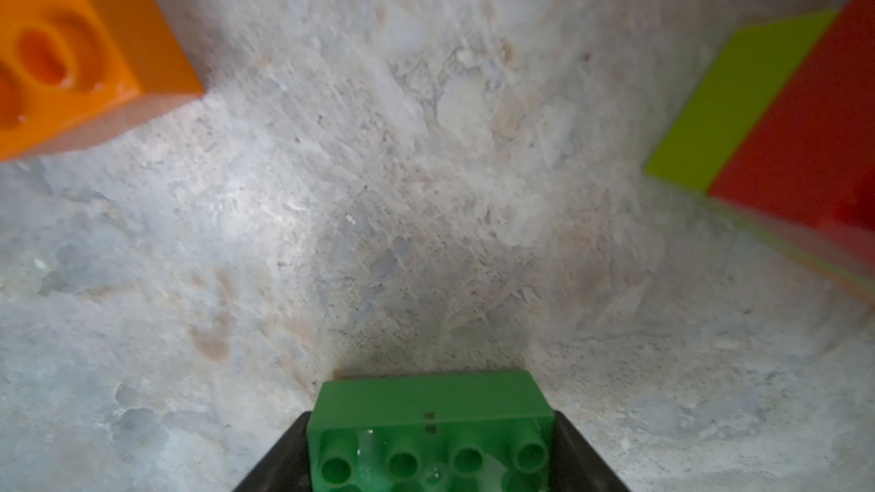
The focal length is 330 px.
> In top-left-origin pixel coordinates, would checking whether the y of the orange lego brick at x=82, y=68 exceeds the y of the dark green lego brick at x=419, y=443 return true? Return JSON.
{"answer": "no"}
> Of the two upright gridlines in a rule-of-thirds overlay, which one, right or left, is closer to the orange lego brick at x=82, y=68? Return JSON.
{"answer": "left"}
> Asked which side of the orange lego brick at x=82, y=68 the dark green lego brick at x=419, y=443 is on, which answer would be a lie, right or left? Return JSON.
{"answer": "left"}
